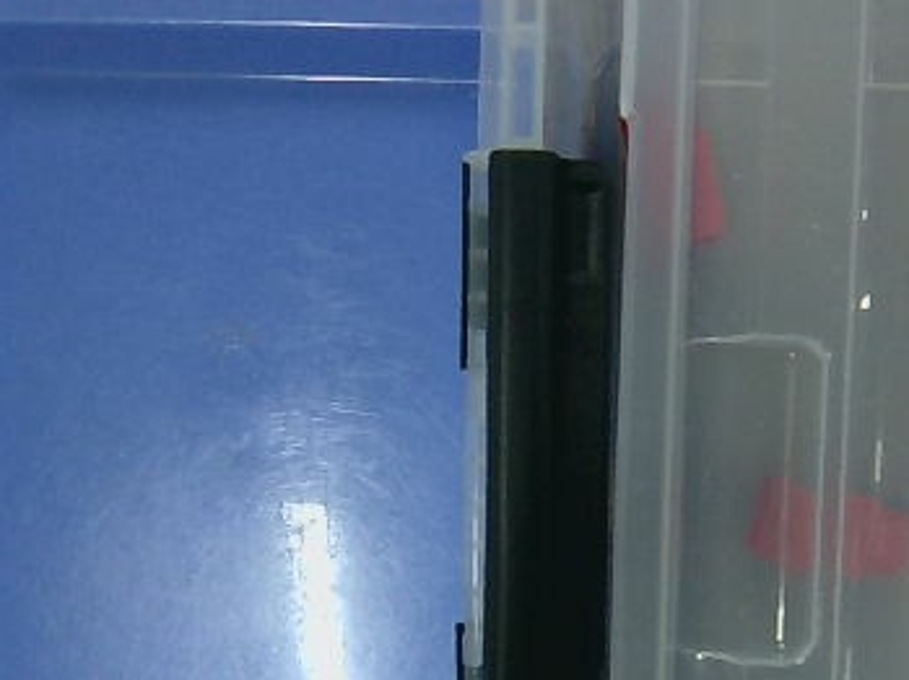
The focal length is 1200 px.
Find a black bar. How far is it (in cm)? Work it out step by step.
Position in the image: (538, 491)
Opposite edges: (487, 498), (609, 499)
Size in pixels = √((609 − 487)² + (499 − 498)²) = 122 px
Real size ≈ 3.3 cm
Depth = focal length × real size ÷ size in pixels = 1200 × 3.3 ÷ 122 = 32.5 cm
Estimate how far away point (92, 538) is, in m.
0.482
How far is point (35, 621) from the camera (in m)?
0.484
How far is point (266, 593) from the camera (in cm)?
48.4
